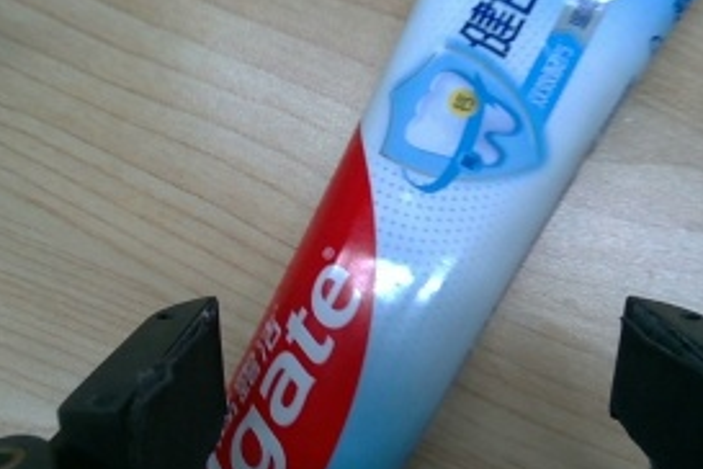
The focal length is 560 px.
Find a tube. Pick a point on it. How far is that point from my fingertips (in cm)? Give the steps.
Where the fingertips would meet: at (414, 331), depth ≈ 11.2 cm
Tube: at (405, 300), depth ≈ 10.3 cm
Ahead = object depth - fingertip depth = 10.3 - 11.2 = -0.9 cm
Right of the fingertips ≈ -0.2 cm
Down from the fingertips ≈ -0.6 cm
Total distance = √(ahead² + right² + down²) = √((-0.9)² + (-0.2)² + (-0.6)²) = 1.1 cm
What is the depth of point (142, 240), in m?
0.14
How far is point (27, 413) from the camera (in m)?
0.14
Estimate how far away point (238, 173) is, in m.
0.14
